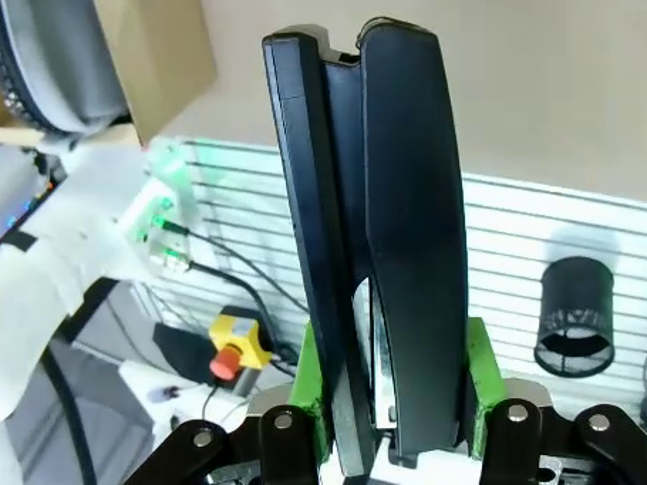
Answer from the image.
**Question:** Depth to the spot at (67, 9), please. Answer in inches. Leave out the unit.
**Answer:** 9.4

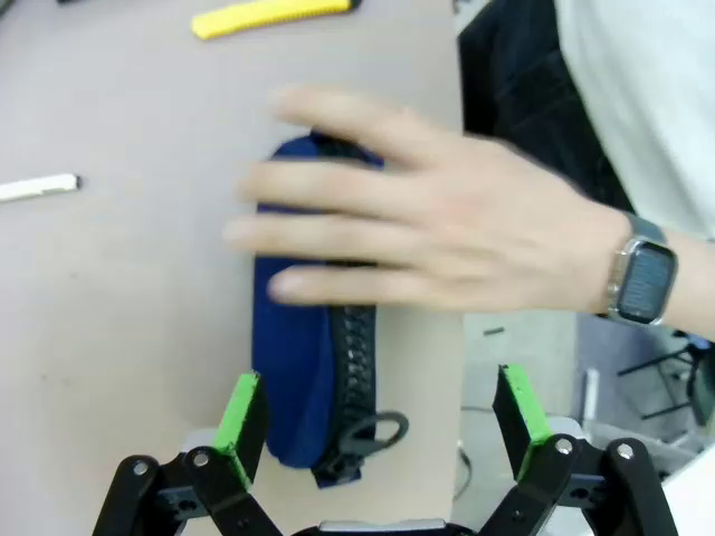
**Question:** Depth to the spot at (545, 226), please. Answer in inches. Leave out the unit.
**Answer:** 7.2

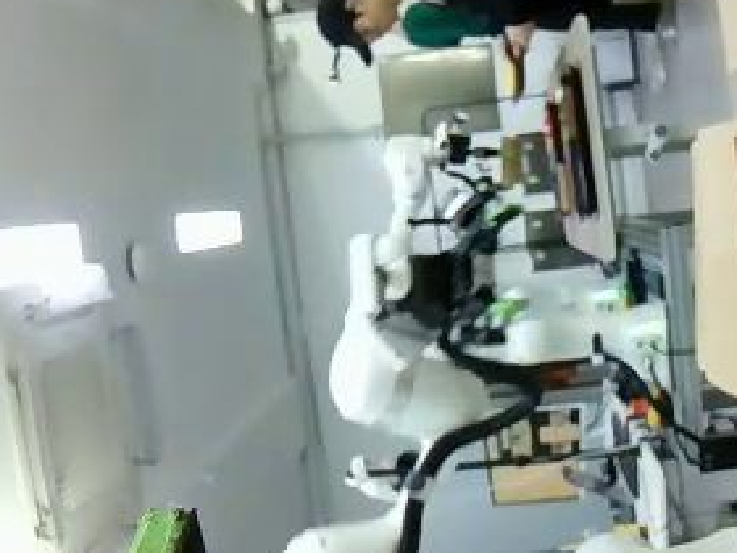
**Question:** Depth to the spot at (217, 312), please. Answer in inches. Leave out the unit.
**Answer:** 184.9

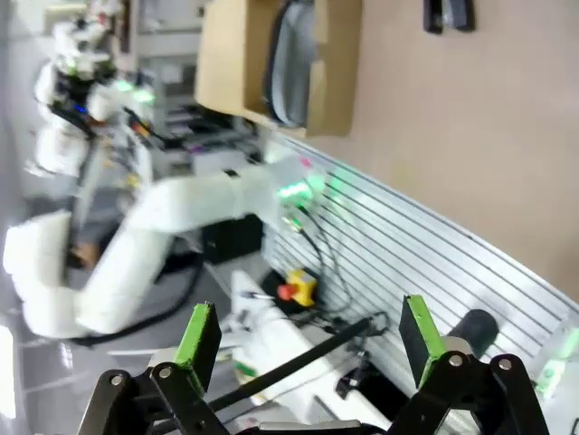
**Question:** Depth to the spot at (158, 188), please. Answer in inches. Leave out the unit.
**Answer:** 24.9

